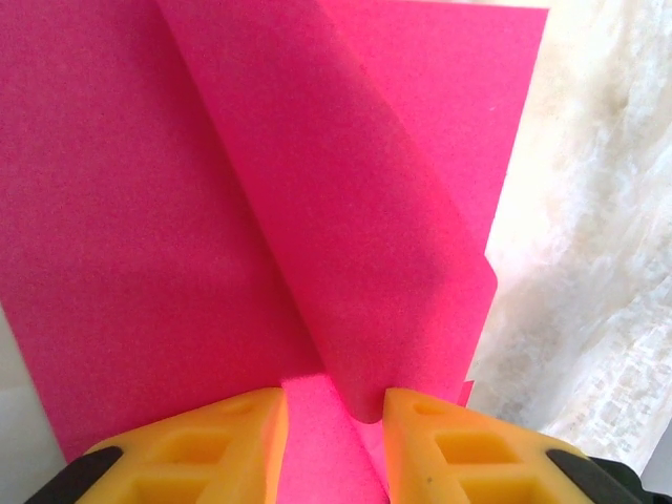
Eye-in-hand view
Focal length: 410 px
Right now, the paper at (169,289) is 47 millimeters from the gripper tips.
